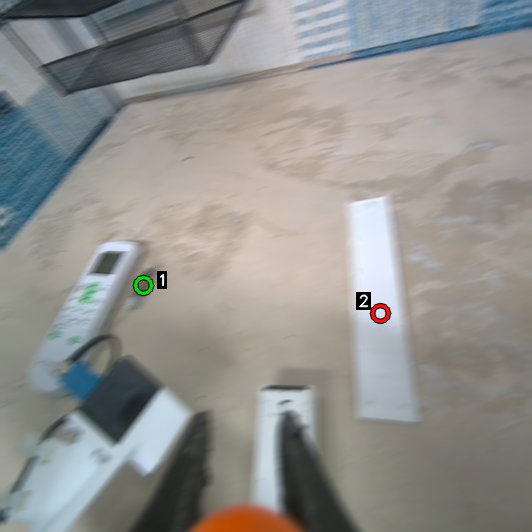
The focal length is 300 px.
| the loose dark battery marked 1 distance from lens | 290 millimetres |
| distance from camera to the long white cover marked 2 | 191 millimetres |
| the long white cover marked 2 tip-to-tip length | 149 millimetres |
